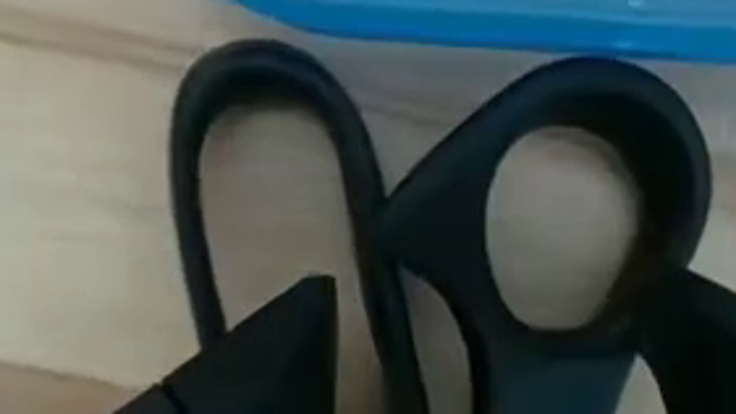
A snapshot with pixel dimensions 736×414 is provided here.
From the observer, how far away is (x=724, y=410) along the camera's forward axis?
0.280 feet

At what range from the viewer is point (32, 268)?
10.0cm

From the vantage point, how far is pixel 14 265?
100mm

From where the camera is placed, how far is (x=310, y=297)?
0.094 metres

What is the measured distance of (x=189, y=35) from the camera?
0.323ft

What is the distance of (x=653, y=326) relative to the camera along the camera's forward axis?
0.103m

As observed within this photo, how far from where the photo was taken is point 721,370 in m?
0.085
